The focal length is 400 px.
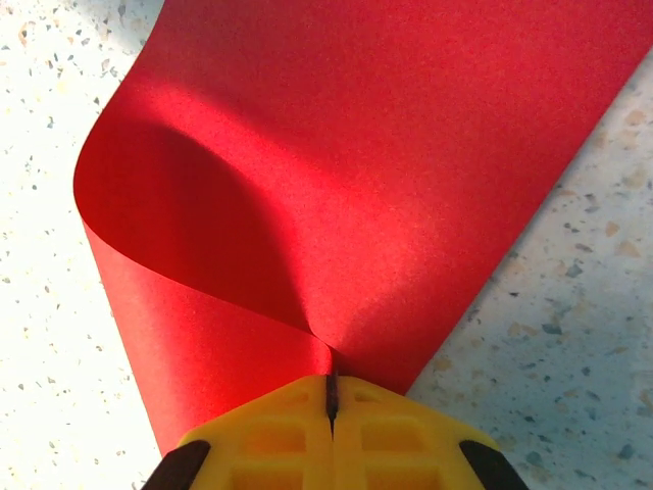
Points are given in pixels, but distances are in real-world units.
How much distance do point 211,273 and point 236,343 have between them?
0.02 m

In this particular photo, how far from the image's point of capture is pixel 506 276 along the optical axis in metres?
0.08

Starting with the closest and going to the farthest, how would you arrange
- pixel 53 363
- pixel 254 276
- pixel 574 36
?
1. pixel 574 36
2. pixel 254 276
3. pixel 53 363

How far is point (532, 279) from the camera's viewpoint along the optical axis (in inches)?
2.95

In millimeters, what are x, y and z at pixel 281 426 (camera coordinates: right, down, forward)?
(-8, 31, 70)

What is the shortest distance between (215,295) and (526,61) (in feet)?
0.26

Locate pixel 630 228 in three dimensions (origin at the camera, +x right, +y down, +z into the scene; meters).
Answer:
(0.052, -0.004, 0.068)

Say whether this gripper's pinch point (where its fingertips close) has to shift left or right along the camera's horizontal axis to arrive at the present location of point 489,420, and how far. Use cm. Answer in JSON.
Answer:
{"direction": "right", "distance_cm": 3.2}

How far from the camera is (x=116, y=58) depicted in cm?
10.3

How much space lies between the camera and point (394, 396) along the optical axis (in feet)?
0.26

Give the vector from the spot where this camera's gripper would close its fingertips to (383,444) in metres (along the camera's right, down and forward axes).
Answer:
(0.009, 0.001, -0.021)

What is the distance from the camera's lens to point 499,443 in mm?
82

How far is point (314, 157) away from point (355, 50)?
0.89 inches

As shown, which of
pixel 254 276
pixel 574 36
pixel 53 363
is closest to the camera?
pixel 574 36

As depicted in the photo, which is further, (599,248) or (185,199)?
(185,199)

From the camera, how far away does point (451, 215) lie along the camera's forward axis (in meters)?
0.08

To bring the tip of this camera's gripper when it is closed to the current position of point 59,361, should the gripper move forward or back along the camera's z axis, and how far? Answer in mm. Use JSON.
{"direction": "forward", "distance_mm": 39}

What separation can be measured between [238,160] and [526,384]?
0.254 ft

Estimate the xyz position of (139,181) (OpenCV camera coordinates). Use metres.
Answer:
(-0.047, -0.017, 0.100)

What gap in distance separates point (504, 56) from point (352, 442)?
0.07 metres

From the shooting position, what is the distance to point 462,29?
0.234 ft

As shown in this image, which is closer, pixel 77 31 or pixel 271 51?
pixel 271 51

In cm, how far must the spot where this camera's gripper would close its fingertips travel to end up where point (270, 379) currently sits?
1.6

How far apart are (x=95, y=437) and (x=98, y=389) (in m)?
0.02

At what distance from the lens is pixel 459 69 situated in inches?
2.85

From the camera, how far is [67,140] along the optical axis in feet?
0.38

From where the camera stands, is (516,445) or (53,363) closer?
(516,445)
